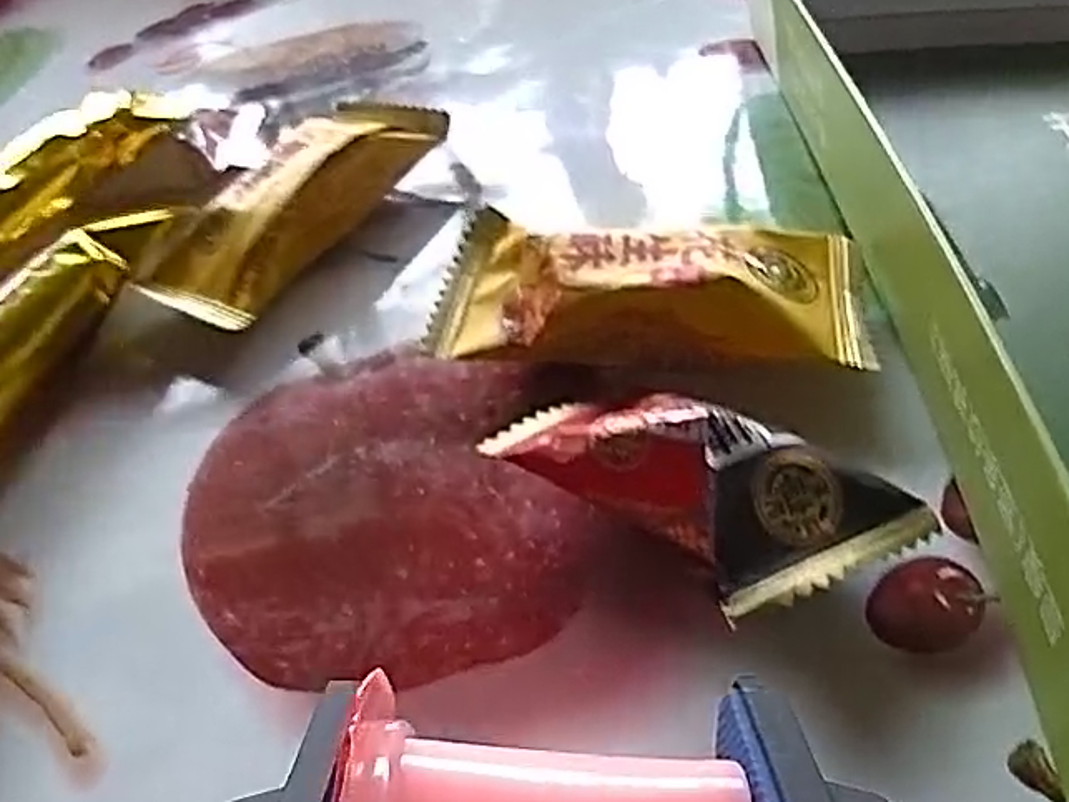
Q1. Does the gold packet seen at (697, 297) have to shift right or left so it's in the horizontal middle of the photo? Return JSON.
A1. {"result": "left"}

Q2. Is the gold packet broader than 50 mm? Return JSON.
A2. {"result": false}

